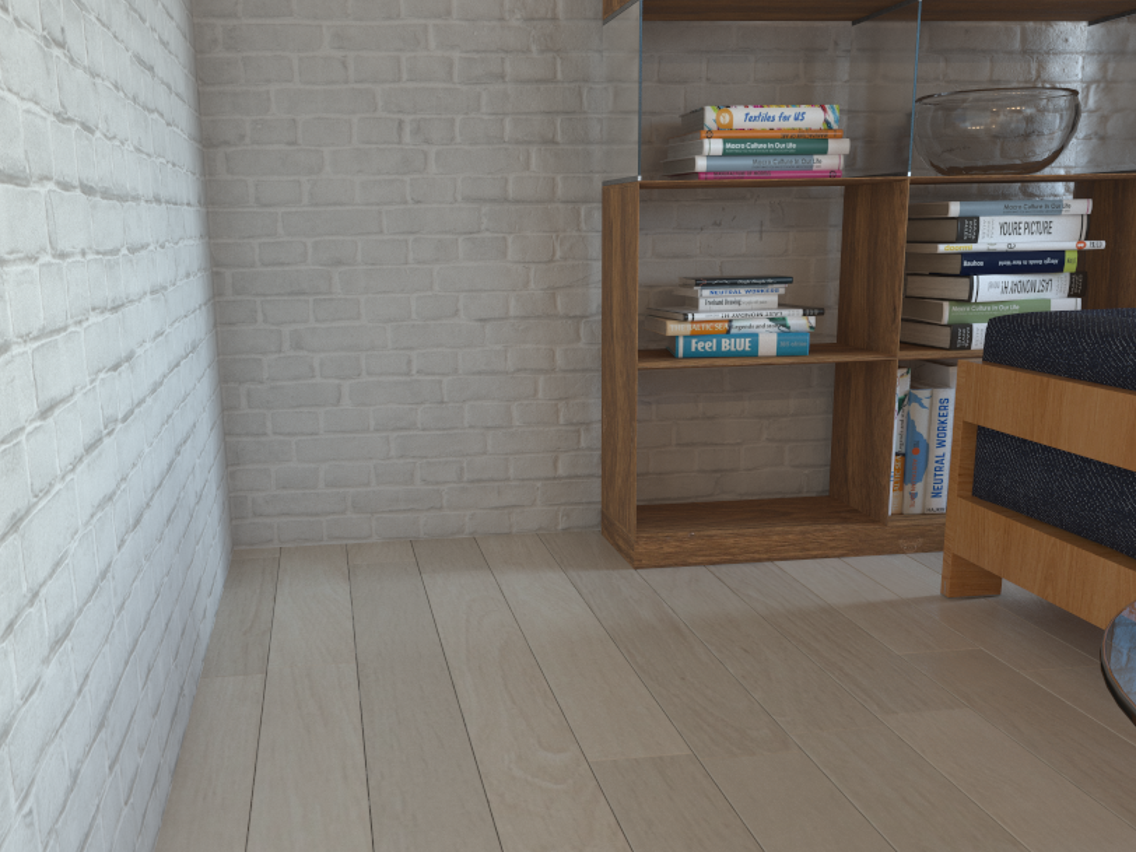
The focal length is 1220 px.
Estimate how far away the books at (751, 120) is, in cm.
300.2
